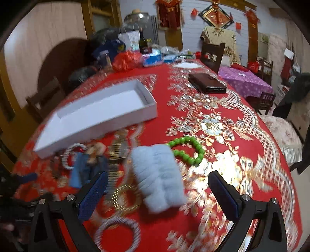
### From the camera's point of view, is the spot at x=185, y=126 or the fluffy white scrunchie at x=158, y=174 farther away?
spot at x=185, y=126

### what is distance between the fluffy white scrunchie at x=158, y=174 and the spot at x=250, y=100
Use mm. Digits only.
1720

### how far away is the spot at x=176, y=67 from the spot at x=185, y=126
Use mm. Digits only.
510

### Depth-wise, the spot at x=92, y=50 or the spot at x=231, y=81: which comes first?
spot at x=92, y=50

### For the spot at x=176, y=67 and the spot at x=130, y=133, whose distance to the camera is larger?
spot at x=176, y=67

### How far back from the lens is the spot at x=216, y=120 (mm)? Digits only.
225

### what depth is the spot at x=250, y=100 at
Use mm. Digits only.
1169

